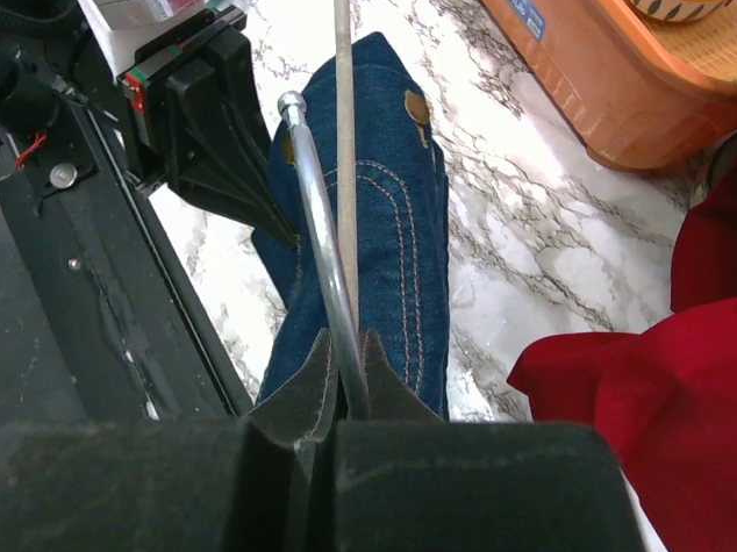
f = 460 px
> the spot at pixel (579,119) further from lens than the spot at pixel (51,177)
No.
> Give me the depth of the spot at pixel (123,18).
The spot at pixel (123,18) sits about 18.2 centimetres away.
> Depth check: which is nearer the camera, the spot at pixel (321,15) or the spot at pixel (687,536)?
The spot at pixel (687,536) is closest.
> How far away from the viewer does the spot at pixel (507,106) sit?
About 47.5 centimetres.
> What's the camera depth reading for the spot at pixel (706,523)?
Its depth is about 20.9 centimetres.
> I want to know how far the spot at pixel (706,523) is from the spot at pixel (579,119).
They're about 34.2 centimetres apart.
